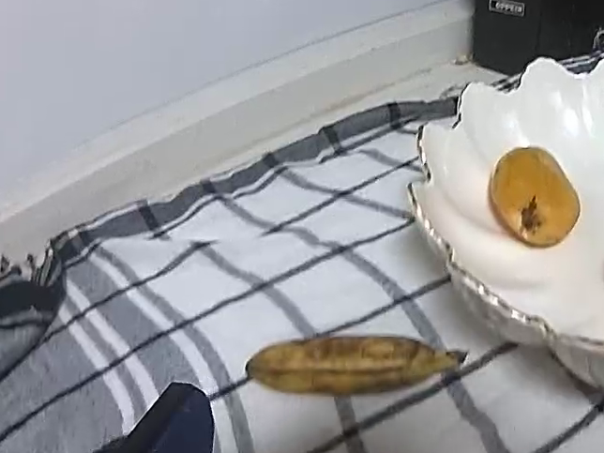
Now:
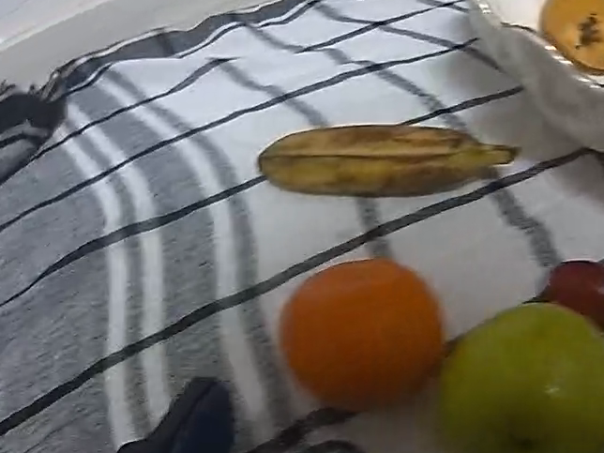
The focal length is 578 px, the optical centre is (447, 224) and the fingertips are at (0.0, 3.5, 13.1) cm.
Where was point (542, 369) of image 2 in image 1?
out of view
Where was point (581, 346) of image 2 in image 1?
out of view
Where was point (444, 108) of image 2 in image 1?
[404, 295]
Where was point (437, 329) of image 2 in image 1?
out of view
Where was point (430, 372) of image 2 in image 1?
out of view
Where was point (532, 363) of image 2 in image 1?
out of view
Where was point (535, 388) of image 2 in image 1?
out of view
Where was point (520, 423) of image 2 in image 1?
out of view
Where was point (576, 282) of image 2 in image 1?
out of view
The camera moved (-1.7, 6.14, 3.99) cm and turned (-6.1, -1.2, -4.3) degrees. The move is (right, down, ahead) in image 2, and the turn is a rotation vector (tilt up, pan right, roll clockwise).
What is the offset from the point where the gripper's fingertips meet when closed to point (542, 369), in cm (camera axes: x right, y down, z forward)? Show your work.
Same point in image 1: out of view, so can't triangulate
Depth by eye ≈ 12.7 cm
Right of the camera ≈ 2.2 cm
Down from the camera ≈ 3.3 cm
From the fingertips = (right, down, depth) − fingertips = (2.2, 3.3, 12.7) − (0.0, 3.5, 13.1) = (2.2, -0.2, -0.4) cm
Between the fingers? maybe
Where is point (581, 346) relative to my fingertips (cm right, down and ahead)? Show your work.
Same point in image 1: out of view, so can't triangulate
Depth by eye ≈ 13.3 cm
Right of the camera = (x − centre x) × depth / focal length = (581 − 447) × 13.3 / 578 = 3.1 cm
Down from the camera = (y − centre y) × depth / focal length = (346 − 224) × 13.3 / 578 = 2.8 cm
From the fingertips = (right, down, depth) − fingertips = (3.1, 2.8, 13.3) − (0.0, 3.5, 13.1) = (3.1, -0.7, 0.2) cm
Between the fingers? maybe
